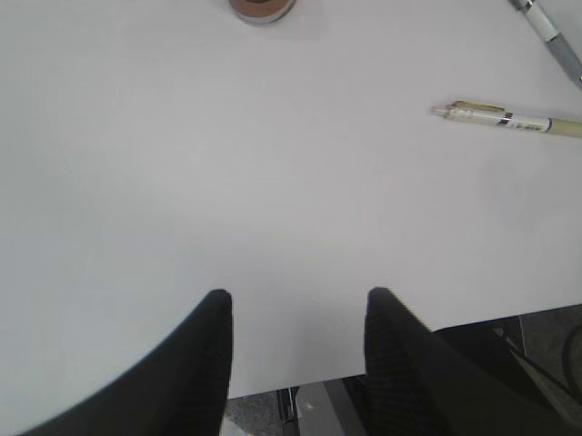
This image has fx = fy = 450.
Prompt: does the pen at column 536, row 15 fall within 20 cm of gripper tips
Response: no

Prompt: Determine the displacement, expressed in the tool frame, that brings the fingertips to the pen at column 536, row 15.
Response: right: 19.5 cm, up: 8.4 cm and forward: 29.7 cm

